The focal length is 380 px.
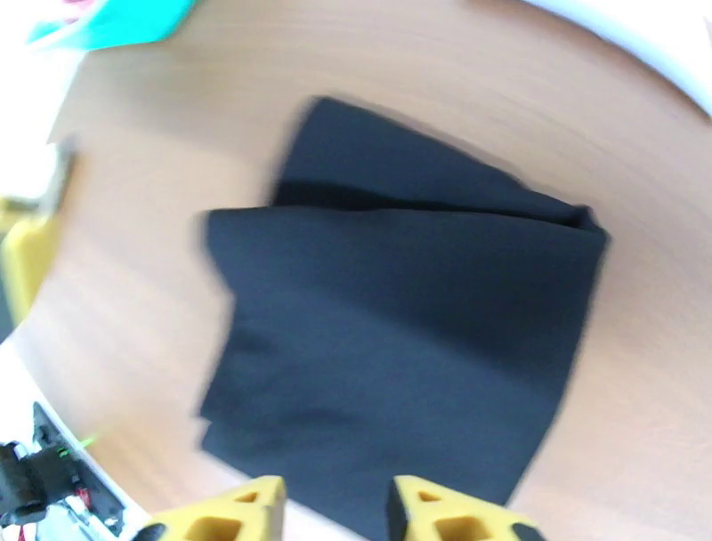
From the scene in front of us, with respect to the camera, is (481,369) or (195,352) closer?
(481,369)

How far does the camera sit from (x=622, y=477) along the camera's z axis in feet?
0.542

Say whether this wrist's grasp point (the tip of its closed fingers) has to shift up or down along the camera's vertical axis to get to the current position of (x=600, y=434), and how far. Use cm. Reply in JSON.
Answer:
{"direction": "down", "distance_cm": 3.4}

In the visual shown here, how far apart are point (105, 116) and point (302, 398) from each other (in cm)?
33.2

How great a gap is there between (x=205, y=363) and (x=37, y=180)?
0.285 metres

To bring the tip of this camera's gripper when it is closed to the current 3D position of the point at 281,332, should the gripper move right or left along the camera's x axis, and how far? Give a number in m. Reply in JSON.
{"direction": "left", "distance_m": 0.038}

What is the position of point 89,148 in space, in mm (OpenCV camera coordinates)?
(-260, -152, 290)

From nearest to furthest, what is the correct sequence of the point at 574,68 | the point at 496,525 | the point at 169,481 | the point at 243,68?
the point at 496,525, the point at 574,68, the point at 243,68, the point at 169,481

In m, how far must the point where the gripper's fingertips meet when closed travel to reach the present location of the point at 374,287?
0.113

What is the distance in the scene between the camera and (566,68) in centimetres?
17.1

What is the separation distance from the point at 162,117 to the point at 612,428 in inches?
15.76

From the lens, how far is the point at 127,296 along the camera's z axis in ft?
0.884

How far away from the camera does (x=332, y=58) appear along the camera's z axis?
0.706ft

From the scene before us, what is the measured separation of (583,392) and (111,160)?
1.341 ft

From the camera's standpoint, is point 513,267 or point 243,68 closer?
point 513,267

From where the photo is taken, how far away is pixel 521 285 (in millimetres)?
170

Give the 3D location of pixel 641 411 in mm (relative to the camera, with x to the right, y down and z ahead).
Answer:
(184, 71, 163)

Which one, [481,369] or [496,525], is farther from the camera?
[481,369]

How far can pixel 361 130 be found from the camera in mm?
203

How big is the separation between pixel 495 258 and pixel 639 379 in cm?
12.5

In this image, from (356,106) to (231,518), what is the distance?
0.729 feet

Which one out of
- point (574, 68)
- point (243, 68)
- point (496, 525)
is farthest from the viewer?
point (243, 68)

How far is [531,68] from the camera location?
17.8 cm

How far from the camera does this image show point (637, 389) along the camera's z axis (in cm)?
16.5

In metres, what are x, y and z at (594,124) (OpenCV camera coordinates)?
(0.154, -0.106, 0.169)

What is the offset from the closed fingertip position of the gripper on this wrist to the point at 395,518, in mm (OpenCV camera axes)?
(11, 7, -9)

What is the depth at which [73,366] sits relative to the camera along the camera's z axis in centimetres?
30.0
